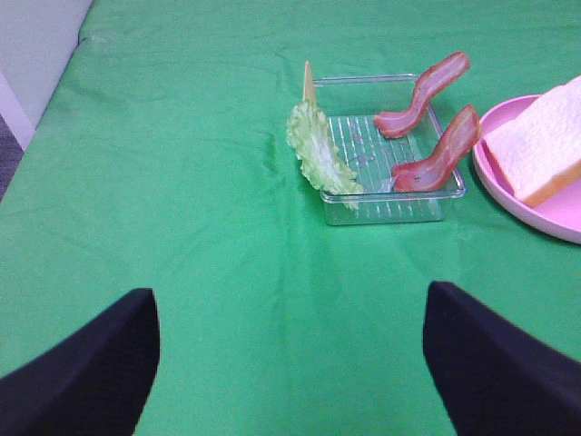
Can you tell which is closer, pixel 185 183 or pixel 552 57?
pixel 185 183

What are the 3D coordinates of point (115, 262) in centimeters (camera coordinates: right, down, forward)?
(-16.3, 6.0, 42.5)

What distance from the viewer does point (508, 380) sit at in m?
0.08

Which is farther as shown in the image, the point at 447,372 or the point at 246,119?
the point at 246,119

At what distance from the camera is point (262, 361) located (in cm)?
36.0

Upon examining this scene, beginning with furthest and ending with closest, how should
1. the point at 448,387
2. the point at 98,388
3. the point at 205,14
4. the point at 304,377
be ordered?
the point at 205,14 → the point at 304,377 → the point at 448,387 → the point at 98,388

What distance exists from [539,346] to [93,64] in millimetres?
688

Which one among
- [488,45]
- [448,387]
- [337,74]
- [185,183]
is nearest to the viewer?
[448,387]

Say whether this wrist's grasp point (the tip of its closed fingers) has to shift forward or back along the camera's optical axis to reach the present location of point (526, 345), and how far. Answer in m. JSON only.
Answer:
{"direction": "back", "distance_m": 0.035}

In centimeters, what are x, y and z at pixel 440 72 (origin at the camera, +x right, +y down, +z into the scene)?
(16.6, -13.7, 49.2)

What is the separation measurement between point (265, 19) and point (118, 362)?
28.22 inches

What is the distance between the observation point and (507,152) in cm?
48.8

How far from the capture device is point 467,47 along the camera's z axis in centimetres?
66.7

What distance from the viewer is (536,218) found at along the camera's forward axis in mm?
423

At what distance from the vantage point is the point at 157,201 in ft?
1.56

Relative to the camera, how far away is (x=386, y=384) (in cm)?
34.7

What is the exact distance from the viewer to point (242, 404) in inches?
13.36

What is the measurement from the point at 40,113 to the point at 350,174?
16.18 inches

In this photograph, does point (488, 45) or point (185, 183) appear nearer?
point (185, 183)

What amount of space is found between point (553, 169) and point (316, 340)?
29.5 centimetres

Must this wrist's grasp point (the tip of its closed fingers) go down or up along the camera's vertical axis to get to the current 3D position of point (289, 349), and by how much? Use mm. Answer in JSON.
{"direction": "down", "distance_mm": 91}

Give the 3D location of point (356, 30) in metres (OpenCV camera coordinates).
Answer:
(0.106, -0.263, 0.705)

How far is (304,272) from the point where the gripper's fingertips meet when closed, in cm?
29.6

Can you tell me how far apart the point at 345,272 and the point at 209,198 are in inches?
6.49

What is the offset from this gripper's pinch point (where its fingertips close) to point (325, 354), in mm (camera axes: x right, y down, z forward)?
(30, 95, 242)

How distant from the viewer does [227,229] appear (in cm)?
44.8

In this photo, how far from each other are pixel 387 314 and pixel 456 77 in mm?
266
